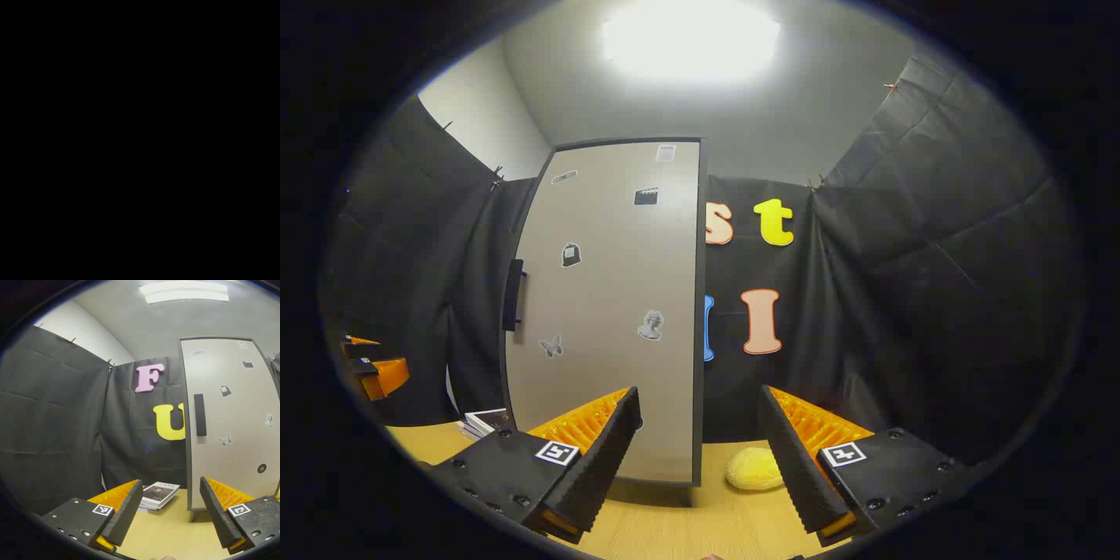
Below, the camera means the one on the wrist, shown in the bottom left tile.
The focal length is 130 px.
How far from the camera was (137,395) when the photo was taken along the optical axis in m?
1.206

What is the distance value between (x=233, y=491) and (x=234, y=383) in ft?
1.412

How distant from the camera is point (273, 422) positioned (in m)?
0.240

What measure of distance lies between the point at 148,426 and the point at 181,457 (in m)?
0.423

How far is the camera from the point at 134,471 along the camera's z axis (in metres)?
1.085

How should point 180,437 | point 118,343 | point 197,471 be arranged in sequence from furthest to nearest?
point 118,343, point 180,437, point 197,471

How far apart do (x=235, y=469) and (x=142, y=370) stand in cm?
129.9

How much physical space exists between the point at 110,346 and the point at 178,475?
8.678ft

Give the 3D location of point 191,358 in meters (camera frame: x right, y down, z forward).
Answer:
(0.197, -0.298, 0.433)

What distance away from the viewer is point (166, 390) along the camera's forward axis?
1.110 meters

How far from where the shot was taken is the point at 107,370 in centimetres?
141.2

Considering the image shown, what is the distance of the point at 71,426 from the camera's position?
3.171 ft

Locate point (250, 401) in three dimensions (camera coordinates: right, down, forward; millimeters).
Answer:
(373, -77, 299)

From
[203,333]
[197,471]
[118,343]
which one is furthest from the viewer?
[118,343]

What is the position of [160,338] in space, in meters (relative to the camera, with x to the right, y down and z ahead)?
(0.295, -1.952, 2.099)

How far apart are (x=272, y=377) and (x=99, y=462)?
56.68 inches

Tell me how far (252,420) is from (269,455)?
160mm

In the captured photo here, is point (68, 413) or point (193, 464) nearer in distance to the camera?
point (193, 464)

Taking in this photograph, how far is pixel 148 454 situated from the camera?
1.055m

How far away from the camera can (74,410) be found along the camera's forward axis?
1.012 metres

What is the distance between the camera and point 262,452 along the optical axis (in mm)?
245

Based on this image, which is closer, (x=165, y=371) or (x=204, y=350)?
(x=204, y=350)
